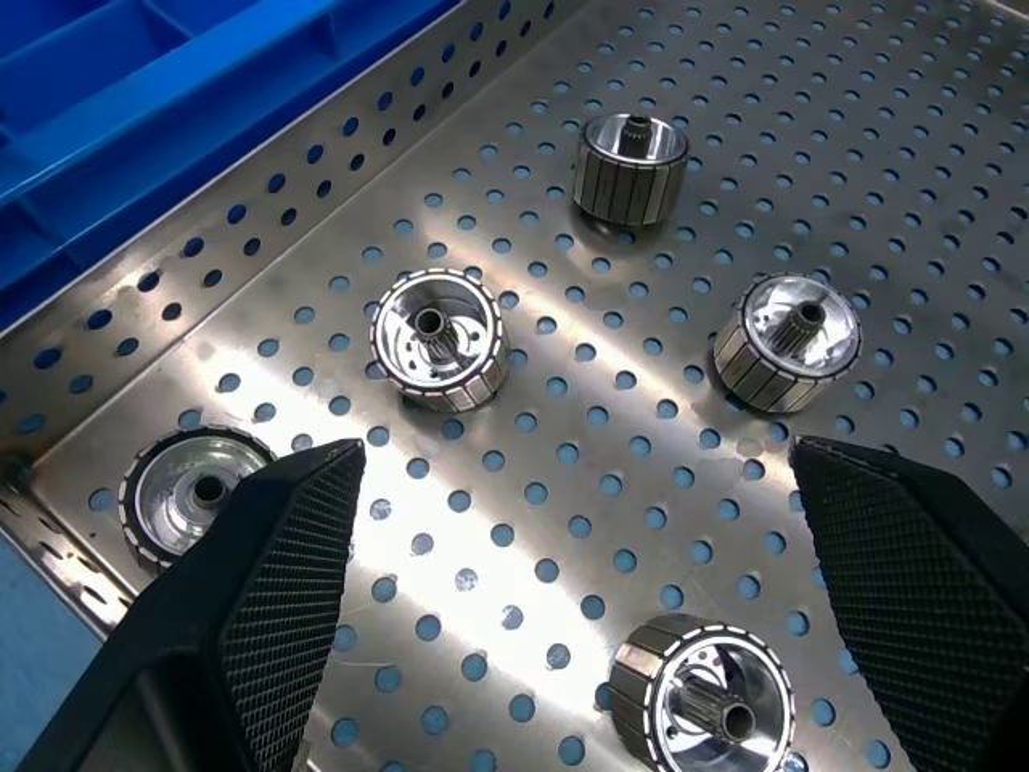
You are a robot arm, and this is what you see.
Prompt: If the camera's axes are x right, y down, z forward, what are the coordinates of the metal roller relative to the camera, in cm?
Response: (8.5, -1.4, 18.7)

